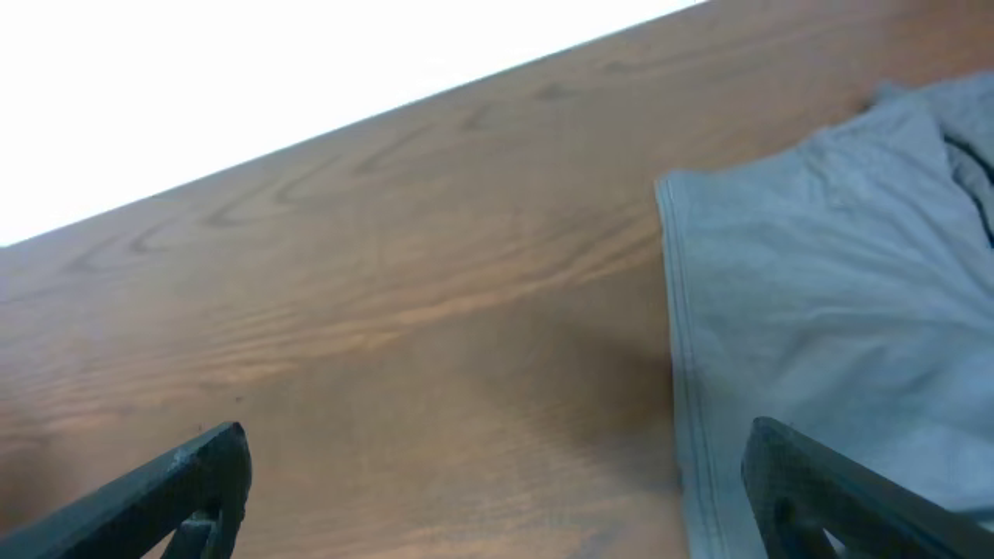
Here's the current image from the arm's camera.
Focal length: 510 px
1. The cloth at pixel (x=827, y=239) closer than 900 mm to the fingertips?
yes
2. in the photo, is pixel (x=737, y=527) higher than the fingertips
no
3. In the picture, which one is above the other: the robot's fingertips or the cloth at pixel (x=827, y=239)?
the cloth at pixel (x=827, y=239)
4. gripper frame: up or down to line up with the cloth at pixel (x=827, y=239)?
down
